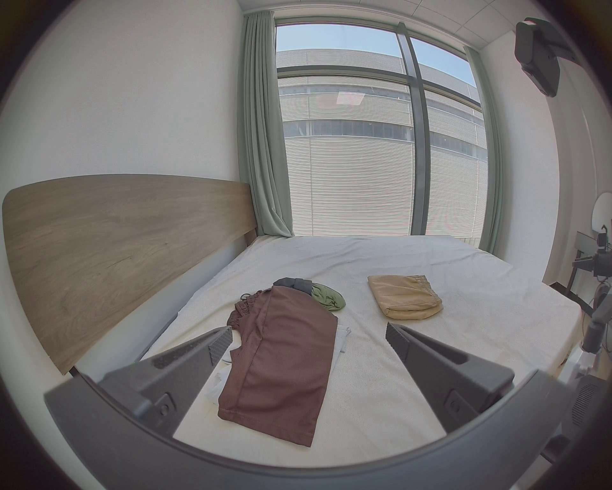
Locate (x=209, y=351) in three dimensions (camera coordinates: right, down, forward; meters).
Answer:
(-0.048, 0.053, 0.067)

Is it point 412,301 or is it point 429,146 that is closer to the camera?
point 412,301

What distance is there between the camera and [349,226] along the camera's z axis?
5.074 ft

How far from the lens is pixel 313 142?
1.33 metres

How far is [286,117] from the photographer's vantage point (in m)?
1.26

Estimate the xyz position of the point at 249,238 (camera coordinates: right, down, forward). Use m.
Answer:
(-0.468, -0.060, 1.324)

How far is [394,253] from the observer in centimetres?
100.4

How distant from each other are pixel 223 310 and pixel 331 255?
67.6cm

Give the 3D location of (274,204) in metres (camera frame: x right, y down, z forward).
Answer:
(-0.262, -0.348, 1.345)

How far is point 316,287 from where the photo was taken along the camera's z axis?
598 mm

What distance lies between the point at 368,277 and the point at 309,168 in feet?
3.62

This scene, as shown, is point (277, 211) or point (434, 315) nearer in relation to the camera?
point (434, 315)

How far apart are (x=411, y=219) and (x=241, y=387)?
1.86 meters

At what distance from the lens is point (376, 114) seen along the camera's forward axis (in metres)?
1.24

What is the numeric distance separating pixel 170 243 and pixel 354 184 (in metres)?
1.44

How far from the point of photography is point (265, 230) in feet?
4.61

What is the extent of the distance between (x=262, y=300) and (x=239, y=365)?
217 millimetres

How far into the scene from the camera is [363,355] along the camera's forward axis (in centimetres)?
35.6

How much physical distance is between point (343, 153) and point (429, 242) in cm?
108.1

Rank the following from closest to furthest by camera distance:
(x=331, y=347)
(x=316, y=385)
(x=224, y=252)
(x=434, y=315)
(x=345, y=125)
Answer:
(x=316, y=385) < (x=331, y=347) < (x=434, y=315) < (x=224, y=252) < (x=345, y=125)

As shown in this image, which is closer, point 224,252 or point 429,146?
point 224,252

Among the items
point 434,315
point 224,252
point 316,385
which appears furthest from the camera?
point 224,252

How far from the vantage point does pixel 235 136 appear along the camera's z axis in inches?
43.81
